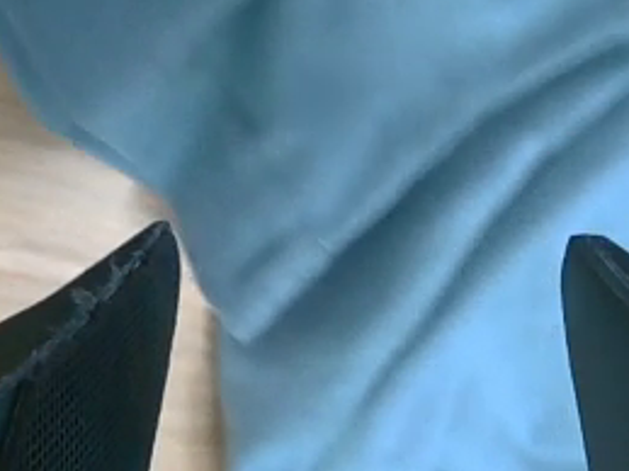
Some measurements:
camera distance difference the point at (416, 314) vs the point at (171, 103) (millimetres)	26
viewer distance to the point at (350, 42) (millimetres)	159
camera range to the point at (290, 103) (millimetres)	162
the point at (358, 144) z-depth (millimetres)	166
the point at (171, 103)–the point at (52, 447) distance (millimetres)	75
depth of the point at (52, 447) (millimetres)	98
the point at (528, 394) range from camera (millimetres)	246
